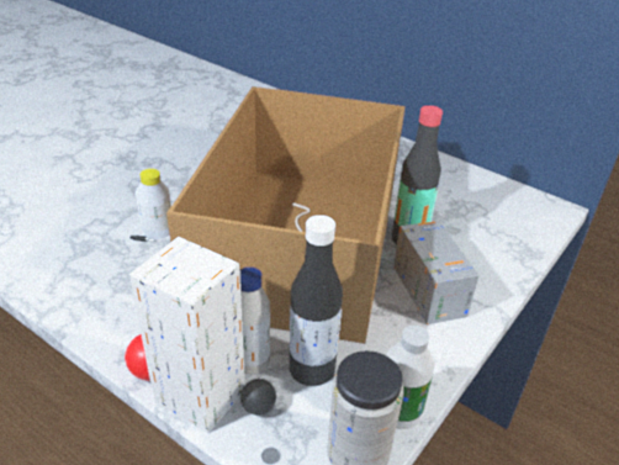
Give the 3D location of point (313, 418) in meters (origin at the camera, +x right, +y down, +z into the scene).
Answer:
(0.005, 0.222, 0.725)

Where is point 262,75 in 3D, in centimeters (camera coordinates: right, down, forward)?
(-11.1, -36.7, 145.7)

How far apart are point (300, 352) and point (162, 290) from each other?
20.7cm

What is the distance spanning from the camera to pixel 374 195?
110.2 centimetres

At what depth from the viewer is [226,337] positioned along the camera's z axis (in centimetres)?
66.1

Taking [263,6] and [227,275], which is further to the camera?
[263,6]

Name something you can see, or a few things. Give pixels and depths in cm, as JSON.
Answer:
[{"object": "ball", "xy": [258, 396], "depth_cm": 70.2}, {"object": "bottle", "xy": [153, 204], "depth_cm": 94.5}, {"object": "jar", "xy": [364, 413], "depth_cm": 58.9}]

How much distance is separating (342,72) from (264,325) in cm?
73.7

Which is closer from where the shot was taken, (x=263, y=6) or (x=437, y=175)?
(x=437, y=175)

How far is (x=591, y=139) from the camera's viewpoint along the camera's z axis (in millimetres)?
1038

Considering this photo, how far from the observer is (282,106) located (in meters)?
1.06

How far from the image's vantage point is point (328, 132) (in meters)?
1.07

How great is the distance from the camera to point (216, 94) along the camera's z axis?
140.8 centimetres

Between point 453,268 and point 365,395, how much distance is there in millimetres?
302

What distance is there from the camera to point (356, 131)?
1.05 m

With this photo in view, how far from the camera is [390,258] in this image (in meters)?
0.97

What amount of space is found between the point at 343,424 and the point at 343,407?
1.03 inches

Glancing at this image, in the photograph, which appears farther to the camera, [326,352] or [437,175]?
[437,175]
